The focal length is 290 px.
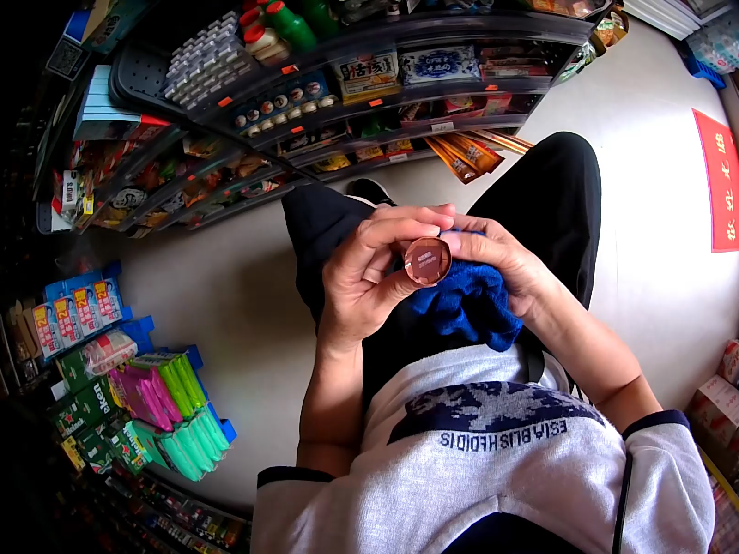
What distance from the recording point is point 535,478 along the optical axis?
0.13 metres

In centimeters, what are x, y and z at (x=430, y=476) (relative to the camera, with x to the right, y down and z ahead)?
(3.8, 13.5, 15.5)

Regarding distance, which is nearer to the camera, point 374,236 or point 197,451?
point 374,236

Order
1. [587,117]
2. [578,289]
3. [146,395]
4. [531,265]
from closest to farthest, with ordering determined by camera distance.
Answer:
[531,265] < [578,289] < [587,117] < [146,395]

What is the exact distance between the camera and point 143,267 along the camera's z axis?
125.5cm

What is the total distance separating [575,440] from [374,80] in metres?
0.53

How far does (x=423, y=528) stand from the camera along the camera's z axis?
12.7 cm

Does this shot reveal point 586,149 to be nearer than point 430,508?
No

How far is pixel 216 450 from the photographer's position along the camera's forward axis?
109.8 centimetres

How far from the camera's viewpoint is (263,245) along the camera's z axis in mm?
1105

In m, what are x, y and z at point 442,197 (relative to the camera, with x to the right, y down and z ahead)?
(0.239, -0.267, 0.903)

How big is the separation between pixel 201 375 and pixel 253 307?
1.807 feet

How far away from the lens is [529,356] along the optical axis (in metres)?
0.27

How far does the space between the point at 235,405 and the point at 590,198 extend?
1.59m

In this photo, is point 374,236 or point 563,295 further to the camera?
point 563,295

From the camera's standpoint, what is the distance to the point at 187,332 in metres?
1.25

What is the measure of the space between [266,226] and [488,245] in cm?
103.4

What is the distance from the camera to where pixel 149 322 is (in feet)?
4.18

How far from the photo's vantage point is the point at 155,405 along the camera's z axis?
3.022 feet

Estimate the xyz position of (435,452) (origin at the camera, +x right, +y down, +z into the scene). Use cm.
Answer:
(4.3, 12.2, 16.7)

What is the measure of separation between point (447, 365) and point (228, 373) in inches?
50.95

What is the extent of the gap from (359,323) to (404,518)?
0.15 m

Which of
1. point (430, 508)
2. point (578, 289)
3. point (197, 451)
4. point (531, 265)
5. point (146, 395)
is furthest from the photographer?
point (197, 451)
